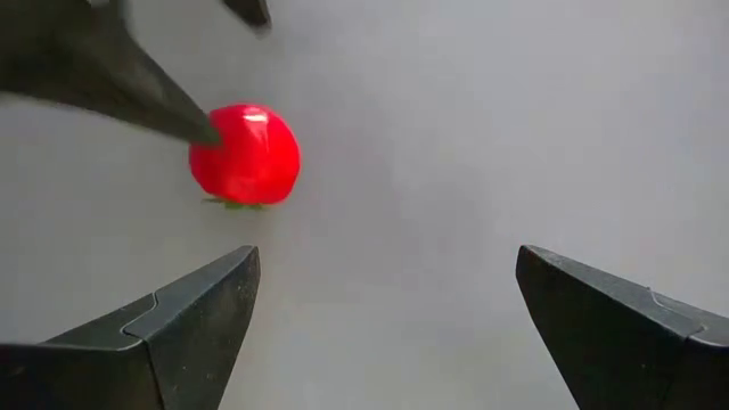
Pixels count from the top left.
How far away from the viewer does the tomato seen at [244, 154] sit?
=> 20.7 cm, roughly.
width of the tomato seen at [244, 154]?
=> I'd estimate 6.5 cm.
